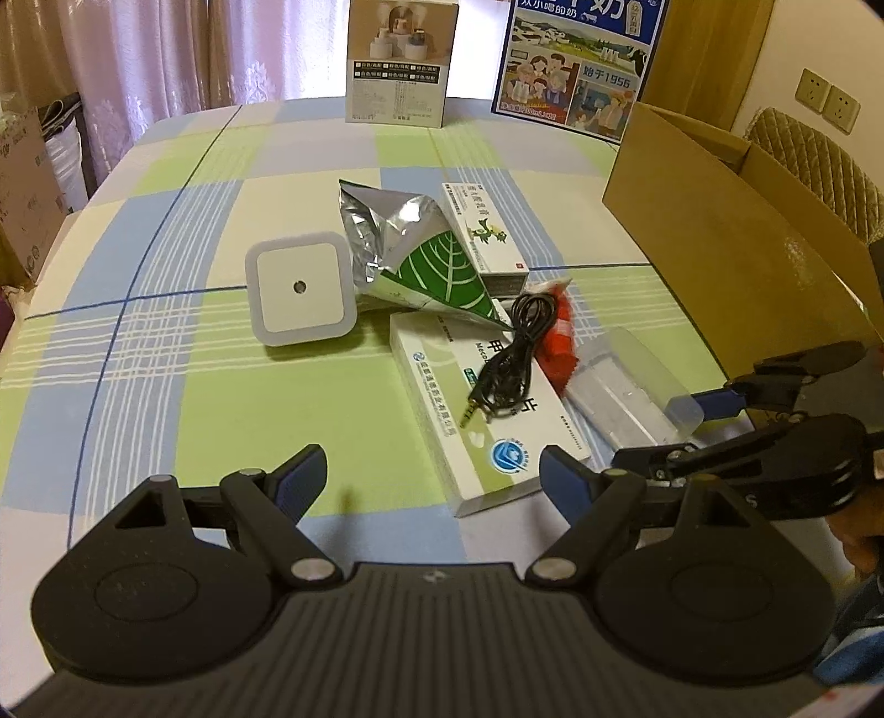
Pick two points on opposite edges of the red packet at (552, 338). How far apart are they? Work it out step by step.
Actual size: about 2.0 cm
Edges: (540, 340), (575, 337)
Apparent size = sqrt((575 - 540)^2 + (340 - 337)^2) = 35 px
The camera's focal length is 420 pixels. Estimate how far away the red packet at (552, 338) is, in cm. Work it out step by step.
Distance = focal length * actual size / apparent size = 420 * 2.0 / 35 = 24.0 cm
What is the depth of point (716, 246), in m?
0.263
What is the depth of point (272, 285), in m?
0.224
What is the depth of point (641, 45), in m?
0.417
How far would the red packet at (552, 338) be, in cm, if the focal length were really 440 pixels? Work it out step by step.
Distance = focal length * actual size / apparent size = 440 * 2.0 / 35 = 25.1 cm
